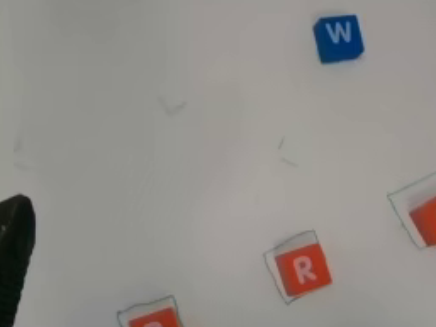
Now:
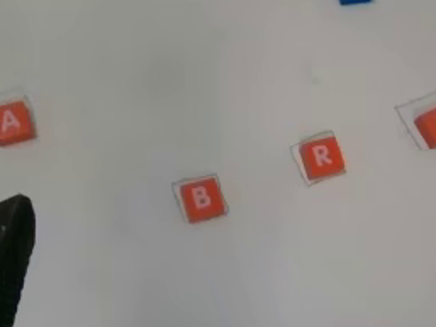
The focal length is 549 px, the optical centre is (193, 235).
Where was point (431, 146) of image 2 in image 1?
[429, 243]
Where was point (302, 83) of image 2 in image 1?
[277, 170]
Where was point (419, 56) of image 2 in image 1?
[414, 129]
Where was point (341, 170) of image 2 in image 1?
[328, 283]
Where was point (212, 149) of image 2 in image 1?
[167, 264]
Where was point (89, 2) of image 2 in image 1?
out of view
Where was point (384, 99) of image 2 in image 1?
[374, 186]
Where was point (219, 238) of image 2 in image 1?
out of view
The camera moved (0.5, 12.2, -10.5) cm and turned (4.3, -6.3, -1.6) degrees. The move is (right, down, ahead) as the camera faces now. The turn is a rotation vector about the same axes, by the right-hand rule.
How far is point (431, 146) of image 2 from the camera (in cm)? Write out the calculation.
Match in image 1: (429, 243)
Lens distortion: small
Corrected for the turn = (429, 243) rotated by (-4.3, 6.3, 1.6) degrees = (505, 294)
Parallax in y = 294 - 146 = 148 px
Pixels from centre = 294 - 235 = 59 px
Depth = (focal length * move down - pixels from centre * move ahead) / parallax = (549 * 12.2 - 59 * (-10.5)) / 148 = (6697.8 - (-619.5)) / 148 = 7317.3 / 148 = 49.4 cm
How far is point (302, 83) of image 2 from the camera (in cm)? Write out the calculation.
Match in image 1: (277, 170)
Lens distortion: small
Corrected for the turn = (277, 170) rotated by (-4.3, 6.3, 1.6) degrees = (341, 214)
Parallax in y = 214 - 83 = 131 px
Pixels from centre = 214 - 235 = -21 px
Depth = (focal length * move down - pixels from centre * move ahead) / parallax = (549 * 12.2 - (-21) * (-10.5)) / 131 = (6697.8 - 220.5) / 131 = 6477.3 / 131 = 49.4 cm
